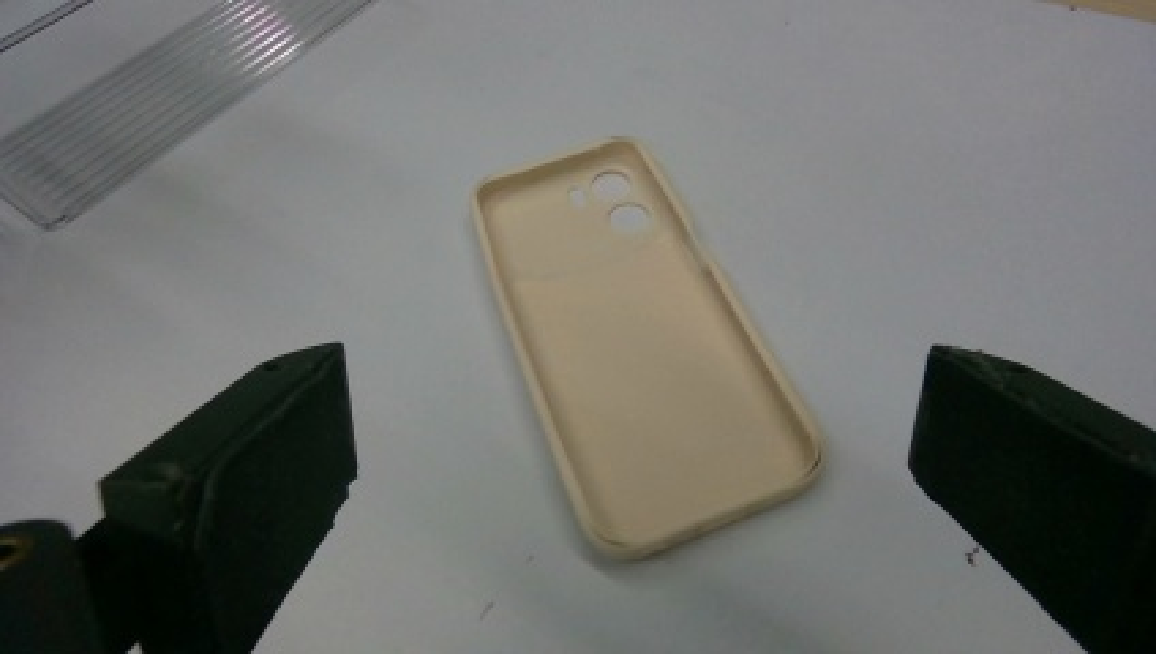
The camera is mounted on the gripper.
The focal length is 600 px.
Find the depth of the case at (642, 339). In mm, please. A rough figure will do.

221

What does the case at (642, 339) measure across, in mm? A rough figure will do.

84

